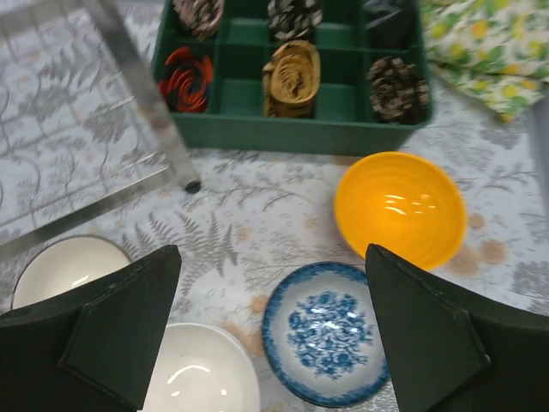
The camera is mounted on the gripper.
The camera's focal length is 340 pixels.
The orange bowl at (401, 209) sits 35.8 centimetres from the camera.
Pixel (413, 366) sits 9.9 centimetres from the camera.
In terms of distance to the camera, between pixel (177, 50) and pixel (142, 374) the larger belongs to pixel (177, 50).
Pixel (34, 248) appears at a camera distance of 37.7 centimetres.
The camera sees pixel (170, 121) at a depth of 28.8 centimetres.
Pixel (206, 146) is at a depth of 41.8 centimetres.
